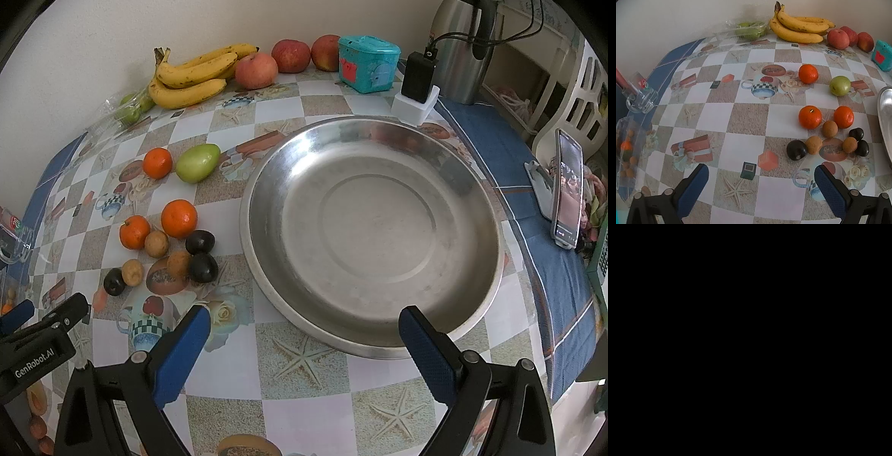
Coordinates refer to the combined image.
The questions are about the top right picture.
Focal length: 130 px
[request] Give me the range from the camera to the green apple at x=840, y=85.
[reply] About 188 millimetres.
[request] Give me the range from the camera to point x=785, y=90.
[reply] About 240 millimetres.
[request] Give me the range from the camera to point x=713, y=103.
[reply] About 254 millimetres.
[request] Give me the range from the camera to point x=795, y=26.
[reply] About 300 millimetres.
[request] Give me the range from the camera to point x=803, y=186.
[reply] About 143 millimetres.
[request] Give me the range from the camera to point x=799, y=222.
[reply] About 116 millimetres.
